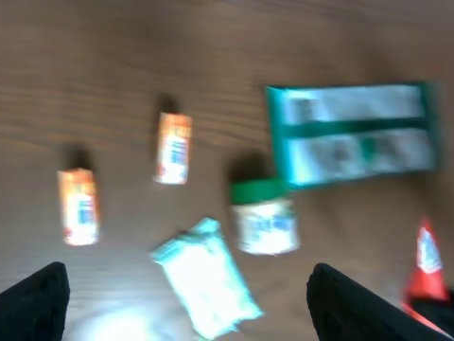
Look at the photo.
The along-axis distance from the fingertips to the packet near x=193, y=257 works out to 21.3 centimetres.
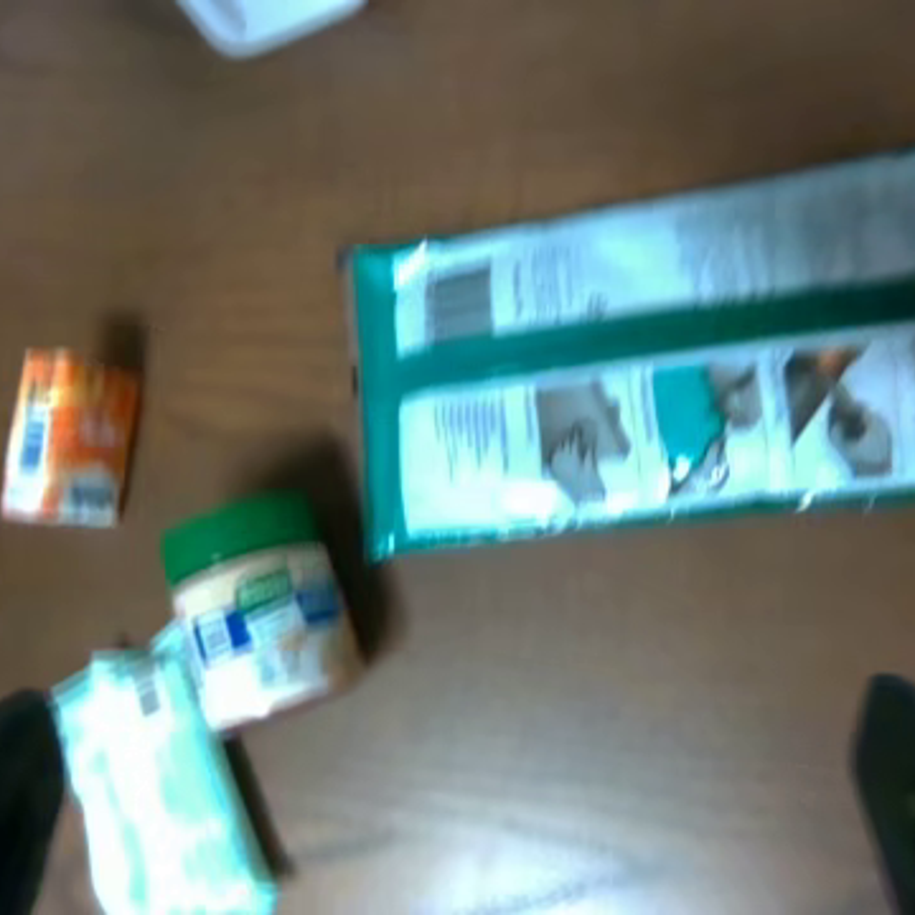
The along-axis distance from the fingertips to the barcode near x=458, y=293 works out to 28.6 centimetres.
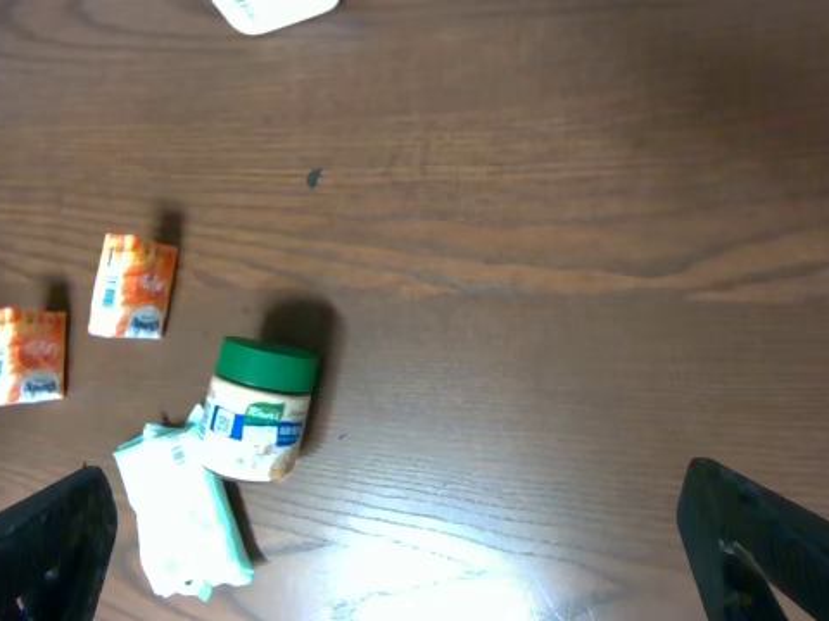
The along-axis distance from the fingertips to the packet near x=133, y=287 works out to 30.1 centimetres.
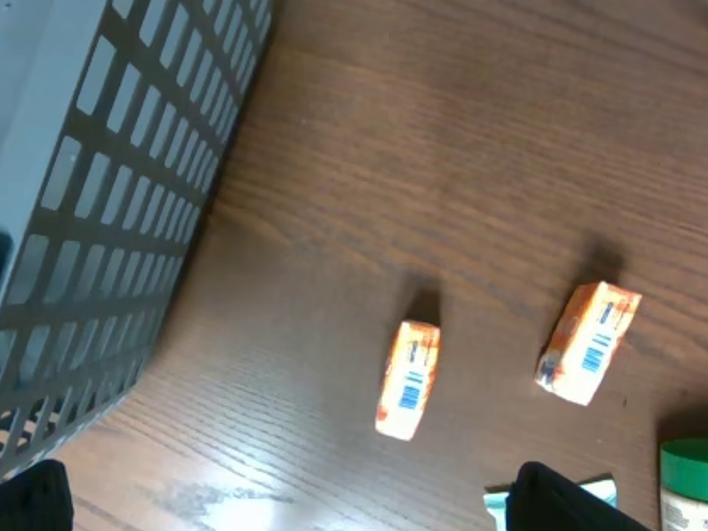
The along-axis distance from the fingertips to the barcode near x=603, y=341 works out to 21.7 centimetres.
